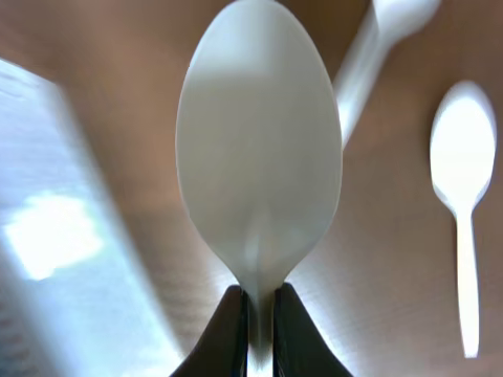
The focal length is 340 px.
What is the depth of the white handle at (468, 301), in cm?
24.2
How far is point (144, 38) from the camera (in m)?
0.24
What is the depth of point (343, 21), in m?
0.22
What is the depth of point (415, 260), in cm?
23.3
